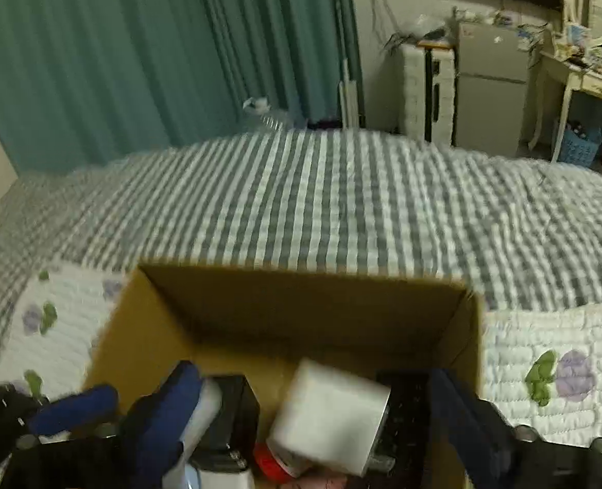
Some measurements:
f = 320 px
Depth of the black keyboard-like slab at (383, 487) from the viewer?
approximately 0.152 m

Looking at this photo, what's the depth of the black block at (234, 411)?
approximately 0.181 m

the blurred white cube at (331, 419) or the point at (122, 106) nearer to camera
the blurred white cube at (331, 419)

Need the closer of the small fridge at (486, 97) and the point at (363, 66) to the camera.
the small fridge at (486, 97)

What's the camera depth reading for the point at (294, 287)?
approximately 0.181 m

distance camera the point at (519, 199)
approximately 0.315 m

